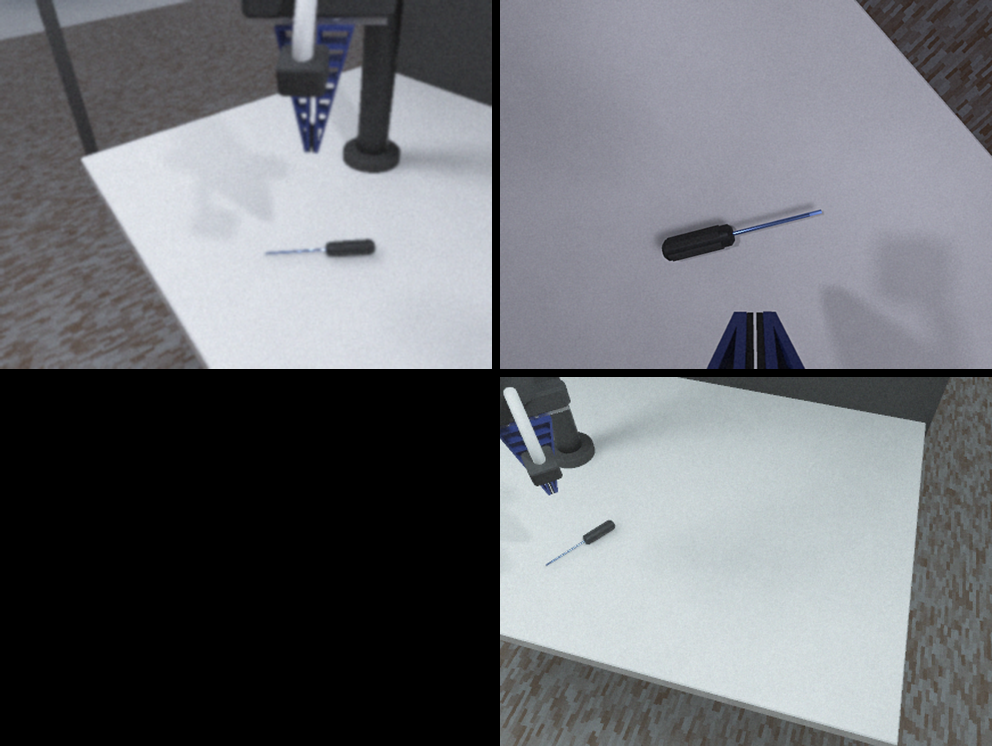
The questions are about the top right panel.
How far is the spot at pixel (991, 104) from where the picture was taken in inches?
Answer:
35.7 inches
Need to know the nearer one: the screwdriver at (713, 239) or the spot at pixel (926, 334).
Answer:
the screwdriver at (713, 239)
Range to the spot at pixel (944, 320) in inches?
Answer:
11.6 inches
What is the true 3D distance from the spot at pixel (644, 264) to the screwdriver at (713, 239) in inches?
Answer:
2.9 inches
depth of the spot at pixel (920, 223)
Use inches.
Answer:
10.8 inches
Give me the range from the camera to the spot at pixel (694, 38). Use inches.
Answer:
9.5 inches
In this picture, how far from the camera is the spot at pixel (644, 264) in inches?
Answer:
11.2 inches
depth from camera for the spot at pixel (696, 92)
Use inches.
Answer:
9.9 inches
